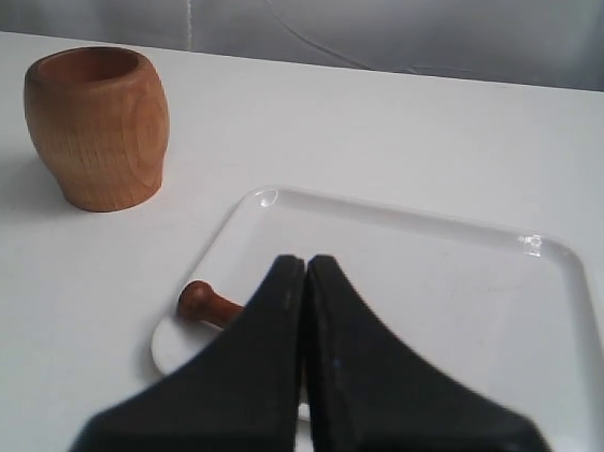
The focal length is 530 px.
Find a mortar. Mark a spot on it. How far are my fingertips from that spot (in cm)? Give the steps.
Where the fingertips would meet: at (304, 321), depth ≈ 12.0 cm
Mortar: at (98, 127), depth ≈ 38.8 cm
Forward = object depth - fingertip depth = 38.8 - 12.0 = 26.8 cm
Right of the fingertips ≈ -14.7 cm
Down from the fingertips ≈ -6.7 cm
Straight-line distance = √(forward² + right² + down²) = √(26.8² + (-14.7)² + (-6.7)²) = 31.3 cm
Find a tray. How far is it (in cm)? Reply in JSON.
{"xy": [417, 260], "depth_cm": 39.9}
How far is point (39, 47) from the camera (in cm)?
75.2
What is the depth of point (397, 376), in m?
0.069
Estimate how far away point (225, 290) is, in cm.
36.8
